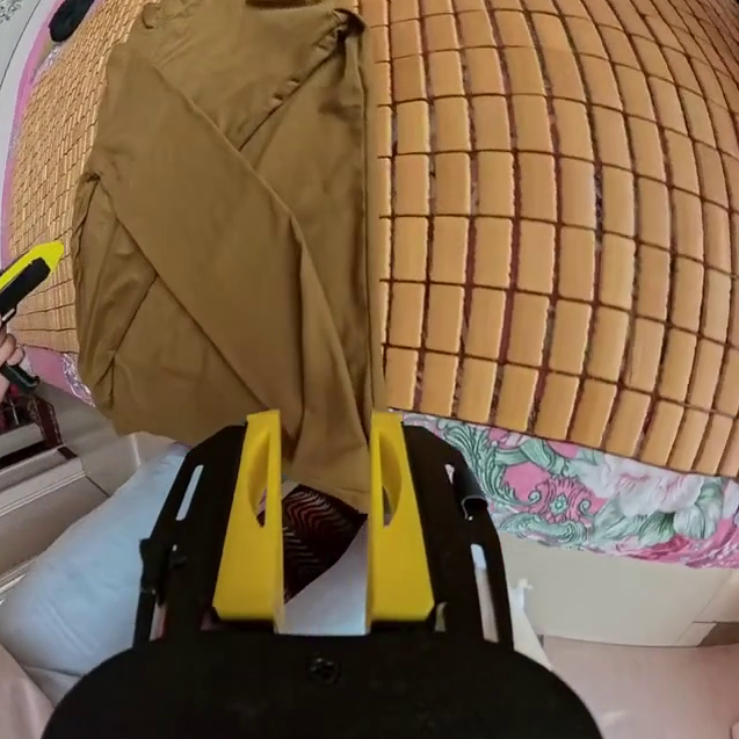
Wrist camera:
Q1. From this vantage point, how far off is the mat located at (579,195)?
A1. 14.6 cm

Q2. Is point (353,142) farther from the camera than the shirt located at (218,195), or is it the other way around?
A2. the shirt located at (218,195)

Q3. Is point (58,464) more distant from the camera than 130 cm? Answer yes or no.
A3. yes

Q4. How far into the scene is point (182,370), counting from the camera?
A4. 25.6 cm

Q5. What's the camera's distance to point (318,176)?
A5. 18.0 cm

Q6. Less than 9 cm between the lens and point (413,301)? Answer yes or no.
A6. no

